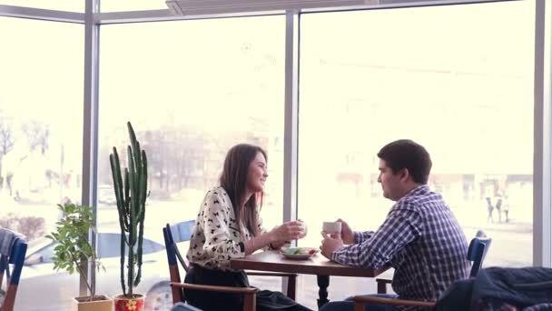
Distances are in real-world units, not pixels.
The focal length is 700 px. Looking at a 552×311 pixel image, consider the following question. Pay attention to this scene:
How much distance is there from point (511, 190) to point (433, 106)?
65cm

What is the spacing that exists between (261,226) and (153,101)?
158 centimetres

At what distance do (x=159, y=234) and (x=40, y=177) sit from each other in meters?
0.87

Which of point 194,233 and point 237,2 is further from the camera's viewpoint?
point 237,2

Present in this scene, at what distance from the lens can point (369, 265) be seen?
2645 millimetres

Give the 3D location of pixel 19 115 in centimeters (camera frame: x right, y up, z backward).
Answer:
(-169, 27, -462)

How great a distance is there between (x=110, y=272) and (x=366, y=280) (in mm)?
1751

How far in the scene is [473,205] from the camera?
3.99 m

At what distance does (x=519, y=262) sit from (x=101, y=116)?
2850mm

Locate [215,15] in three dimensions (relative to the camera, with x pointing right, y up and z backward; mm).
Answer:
(-386, 892, -4480)

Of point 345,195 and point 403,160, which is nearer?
point 403,160

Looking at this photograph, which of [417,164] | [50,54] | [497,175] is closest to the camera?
[417,164]

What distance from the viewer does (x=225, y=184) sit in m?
3.24

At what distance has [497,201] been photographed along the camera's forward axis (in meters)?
3.93

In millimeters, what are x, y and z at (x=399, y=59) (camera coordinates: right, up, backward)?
(732, 570, -4168)

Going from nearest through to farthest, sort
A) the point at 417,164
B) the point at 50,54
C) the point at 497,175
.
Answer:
the point at 417,164, the point at 497,175, the point at 50,54

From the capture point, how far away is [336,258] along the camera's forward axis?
111 inches

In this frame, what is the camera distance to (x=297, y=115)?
4.34 m

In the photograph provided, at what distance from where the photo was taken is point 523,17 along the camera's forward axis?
389 cm

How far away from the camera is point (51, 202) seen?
15.4ft

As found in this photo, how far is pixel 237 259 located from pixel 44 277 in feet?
7.54

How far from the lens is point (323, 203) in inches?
169

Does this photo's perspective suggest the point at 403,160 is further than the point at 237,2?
No
